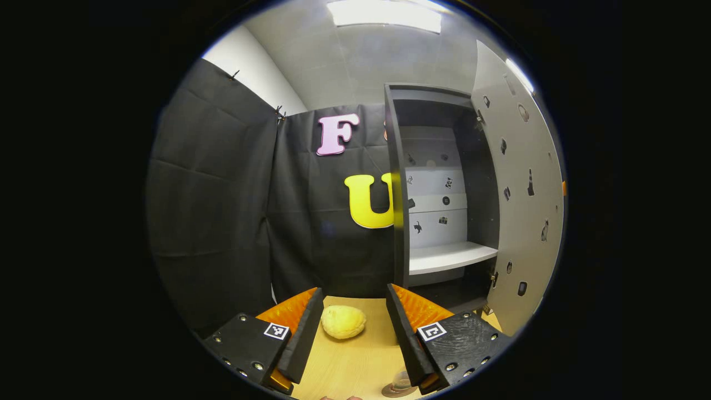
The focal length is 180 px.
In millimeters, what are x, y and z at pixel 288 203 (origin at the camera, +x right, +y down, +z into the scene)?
(-378, 8, 982)

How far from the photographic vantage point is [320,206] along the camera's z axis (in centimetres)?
96.4

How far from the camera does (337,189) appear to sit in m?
0.97

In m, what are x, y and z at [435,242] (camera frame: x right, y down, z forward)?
(0.383, 0.211, 0.739)

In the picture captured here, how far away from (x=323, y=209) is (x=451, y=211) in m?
0.66

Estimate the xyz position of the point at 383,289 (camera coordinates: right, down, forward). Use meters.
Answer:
(0.175, 0.565, 0.893)

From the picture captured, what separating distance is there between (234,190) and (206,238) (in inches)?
12.73

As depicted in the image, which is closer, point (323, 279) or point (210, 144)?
point (210, 144)

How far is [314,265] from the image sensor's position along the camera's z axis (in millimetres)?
945

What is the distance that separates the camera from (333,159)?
99.3cm

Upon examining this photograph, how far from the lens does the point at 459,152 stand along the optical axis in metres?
0.72

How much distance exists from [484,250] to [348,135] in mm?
981

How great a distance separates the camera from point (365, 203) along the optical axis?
0.94 meters

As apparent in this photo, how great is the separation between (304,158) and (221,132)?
536 millimetres

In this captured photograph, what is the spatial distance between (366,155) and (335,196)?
12.48 inches

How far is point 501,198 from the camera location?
0.47 metres

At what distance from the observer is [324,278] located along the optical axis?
93.7cm

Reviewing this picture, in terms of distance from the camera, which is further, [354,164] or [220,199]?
[354,164]

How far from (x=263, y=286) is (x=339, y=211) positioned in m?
0.70

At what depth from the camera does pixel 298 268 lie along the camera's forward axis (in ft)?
3.13

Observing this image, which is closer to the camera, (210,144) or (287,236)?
(210,144)
